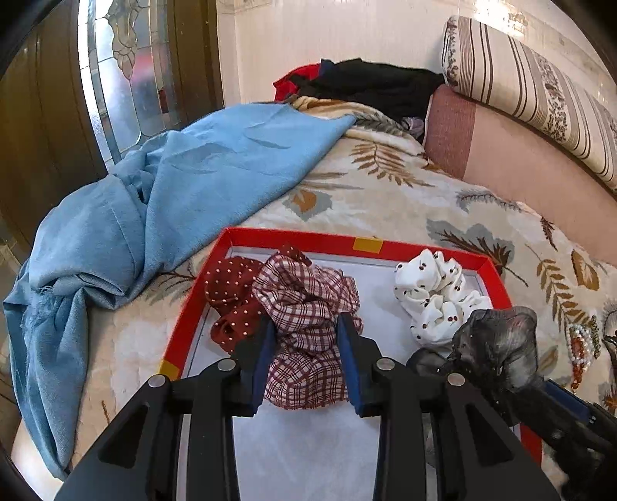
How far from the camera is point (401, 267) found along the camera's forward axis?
17.2cm

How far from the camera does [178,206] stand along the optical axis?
236 mm

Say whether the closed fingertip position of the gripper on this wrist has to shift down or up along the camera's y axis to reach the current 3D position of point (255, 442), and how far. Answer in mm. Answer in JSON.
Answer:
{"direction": "down", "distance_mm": 74}

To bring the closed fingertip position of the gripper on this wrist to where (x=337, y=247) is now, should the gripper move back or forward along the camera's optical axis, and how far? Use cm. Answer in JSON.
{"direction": "forward", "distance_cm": 7.3}

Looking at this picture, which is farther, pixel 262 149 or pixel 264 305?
pixel 262 149

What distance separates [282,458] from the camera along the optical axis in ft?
0.33

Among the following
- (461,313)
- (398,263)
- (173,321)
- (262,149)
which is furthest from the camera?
(262,149)

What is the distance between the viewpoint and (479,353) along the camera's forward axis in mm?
97

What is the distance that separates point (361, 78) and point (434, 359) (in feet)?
2.17

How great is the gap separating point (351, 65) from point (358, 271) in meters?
0.65

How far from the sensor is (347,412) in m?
0.12

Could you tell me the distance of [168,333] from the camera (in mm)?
160

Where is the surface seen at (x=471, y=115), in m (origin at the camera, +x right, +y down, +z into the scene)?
(0.352, -0.306, 0.348)

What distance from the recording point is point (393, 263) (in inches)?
8.06

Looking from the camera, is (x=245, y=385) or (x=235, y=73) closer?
(x=245, y=385)

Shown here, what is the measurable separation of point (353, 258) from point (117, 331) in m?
0.23

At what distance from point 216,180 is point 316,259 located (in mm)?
182

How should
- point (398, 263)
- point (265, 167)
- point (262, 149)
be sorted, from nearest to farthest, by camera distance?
point (398, 263) → point (265, 167) → point (262, 149)

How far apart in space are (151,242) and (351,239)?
18.9cm

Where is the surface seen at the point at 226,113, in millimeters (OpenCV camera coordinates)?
(-194, -346, 467)

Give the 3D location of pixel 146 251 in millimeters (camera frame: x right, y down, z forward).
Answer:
(-153, -6, 188)

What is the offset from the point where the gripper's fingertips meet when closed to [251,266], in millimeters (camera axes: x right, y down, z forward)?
(-37, -29, 23)

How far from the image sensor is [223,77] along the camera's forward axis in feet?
2.53

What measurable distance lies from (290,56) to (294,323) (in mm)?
983

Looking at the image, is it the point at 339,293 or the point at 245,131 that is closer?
the point at 339,293

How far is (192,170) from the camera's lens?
0.29 metres

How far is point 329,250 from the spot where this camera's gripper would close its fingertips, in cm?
8.8
